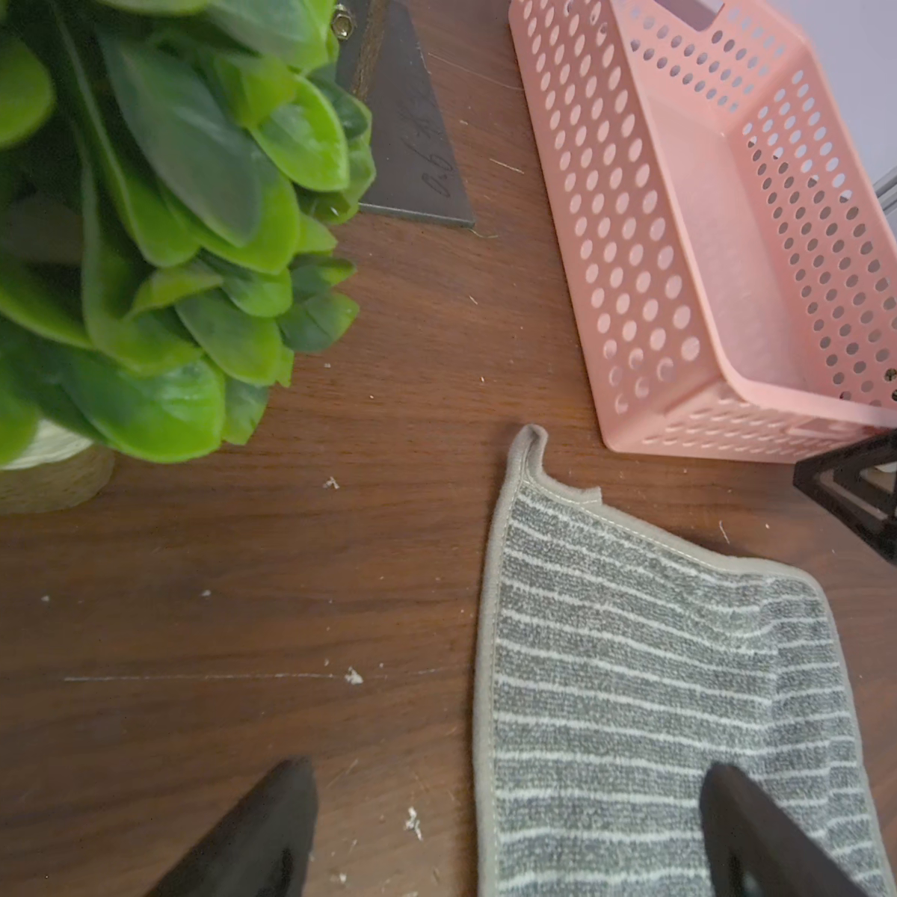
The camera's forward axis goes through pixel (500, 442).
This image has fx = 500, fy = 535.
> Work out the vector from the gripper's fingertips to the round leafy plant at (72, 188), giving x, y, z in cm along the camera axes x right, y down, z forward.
-6.4, -8.9, -2.1
